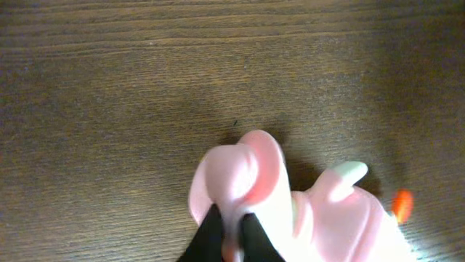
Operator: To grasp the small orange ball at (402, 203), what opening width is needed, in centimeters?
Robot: About 1.3 centimeters.
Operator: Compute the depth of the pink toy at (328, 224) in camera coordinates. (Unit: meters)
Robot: 0.111 meters.
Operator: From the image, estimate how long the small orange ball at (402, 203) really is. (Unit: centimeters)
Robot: About 2.1 centimeters.
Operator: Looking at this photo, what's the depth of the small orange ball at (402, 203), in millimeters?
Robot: It's about 147 millimeters away.
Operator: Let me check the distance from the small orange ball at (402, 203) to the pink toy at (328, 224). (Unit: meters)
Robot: About 0.071 meters apart.
